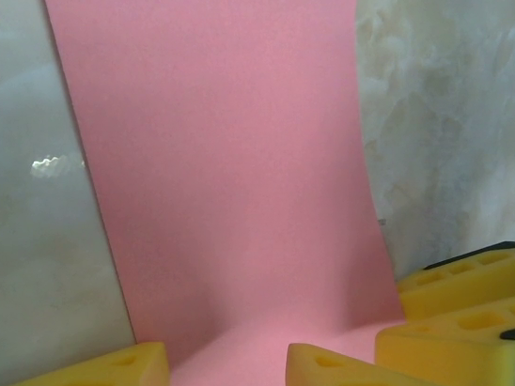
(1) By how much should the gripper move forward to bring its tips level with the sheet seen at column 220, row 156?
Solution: Moving straight along its axis, the tool tip reaches the level of the sheet seen at column 220, row 156 after 0.025 m.
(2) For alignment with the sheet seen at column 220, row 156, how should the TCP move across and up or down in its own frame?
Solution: In the gripper frame, pointing the fingers straight at the sheet seen at column 220, row 156 calls for a shift of 0.002 m to the left and 0.046 m up.
